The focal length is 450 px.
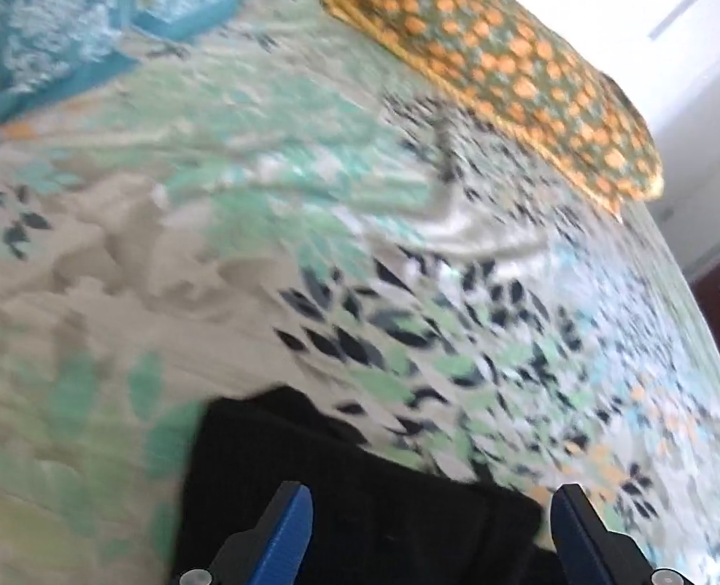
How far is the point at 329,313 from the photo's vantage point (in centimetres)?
41.2

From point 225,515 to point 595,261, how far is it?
0.800m

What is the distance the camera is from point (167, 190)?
0.408 meters

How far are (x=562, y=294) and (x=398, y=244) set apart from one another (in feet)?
0.954

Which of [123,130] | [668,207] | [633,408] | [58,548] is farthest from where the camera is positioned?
[668,207]

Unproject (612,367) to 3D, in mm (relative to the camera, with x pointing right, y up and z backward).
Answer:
(374, -102, -589)

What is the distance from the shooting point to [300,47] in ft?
2.568

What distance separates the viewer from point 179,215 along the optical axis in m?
0.398

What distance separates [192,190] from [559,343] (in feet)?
1.581

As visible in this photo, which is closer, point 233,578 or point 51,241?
point 233,578

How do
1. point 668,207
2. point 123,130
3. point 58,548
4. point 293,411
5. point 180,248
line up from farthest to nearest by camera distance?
point 668,207 → point 123,130 → point 180,248 → point 293,411 → point 58,548

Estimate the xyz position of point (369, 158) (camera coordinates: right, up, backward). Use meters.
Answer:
(0.009, 0.188, -0.613)

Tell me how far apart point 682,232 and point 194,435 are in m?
3.382

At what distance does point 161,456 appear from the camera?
256mm

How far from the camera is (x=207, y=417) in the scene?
27.3 cm

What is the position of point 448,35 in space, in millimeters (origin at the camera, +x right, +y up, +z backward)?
(168, 580, -872)

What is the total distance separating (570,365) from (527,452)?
18.3cm

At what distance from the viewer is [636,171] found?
962 mm

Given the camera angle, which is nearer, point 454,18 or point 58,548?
point 58,548

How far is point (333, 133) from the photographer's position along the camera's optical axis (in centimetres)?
61.6

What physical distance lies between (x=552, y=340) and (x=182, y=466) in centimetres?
47.6

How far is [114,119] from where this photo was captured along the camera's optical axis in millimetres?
431

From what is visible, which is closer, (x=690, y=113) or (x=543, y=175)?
(x=543, y=175)
